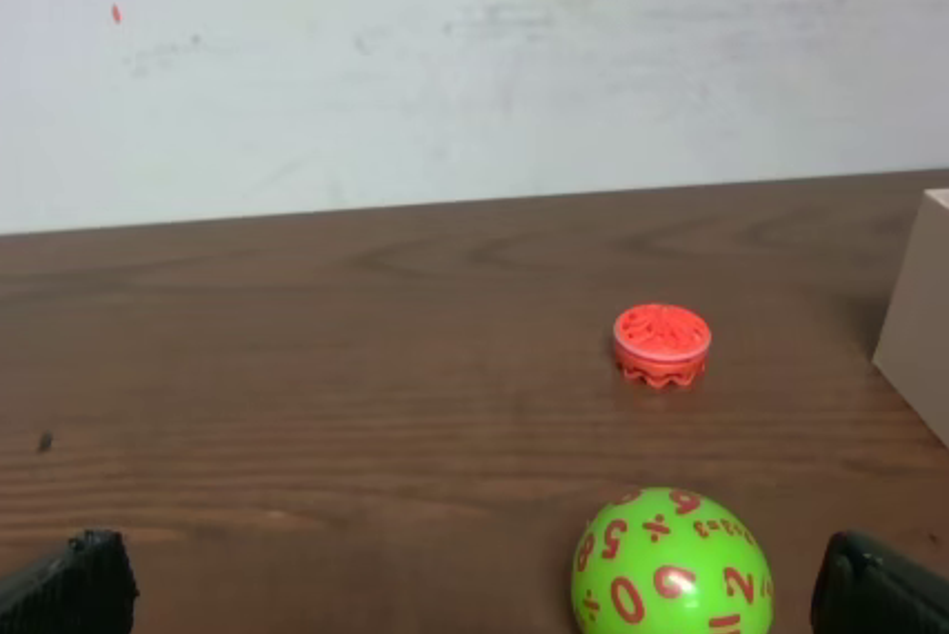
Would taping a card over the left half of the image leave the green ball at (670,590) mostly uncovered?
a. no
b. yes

b

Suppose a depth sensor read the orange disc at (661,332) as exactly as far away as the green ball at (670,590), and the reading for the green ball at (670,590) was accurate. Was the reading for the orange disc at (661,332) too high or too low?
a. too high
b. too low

b

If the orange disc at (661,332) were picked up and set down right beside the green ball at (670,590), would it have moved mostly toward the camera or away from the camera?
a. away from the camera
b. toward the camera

b

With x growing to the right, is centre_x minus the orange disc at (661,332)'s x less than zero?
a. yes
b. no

a

